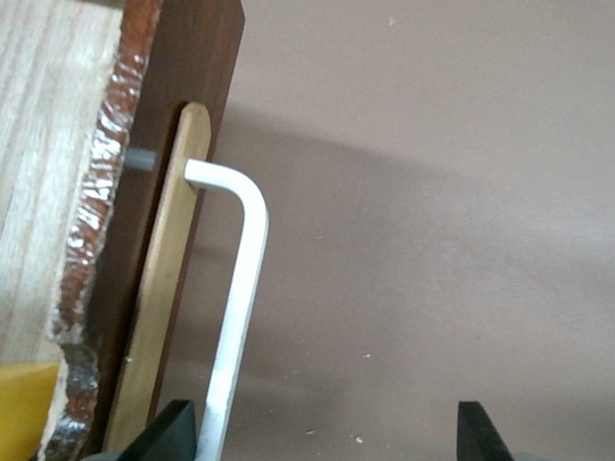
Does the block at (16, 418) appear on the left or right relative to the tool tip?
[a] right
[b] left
b
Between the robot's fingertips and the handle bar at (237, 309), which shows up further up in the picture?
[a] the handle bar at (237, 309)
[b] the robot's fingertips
a
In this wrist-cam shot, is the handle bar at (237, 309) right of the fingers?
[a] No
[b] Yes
a
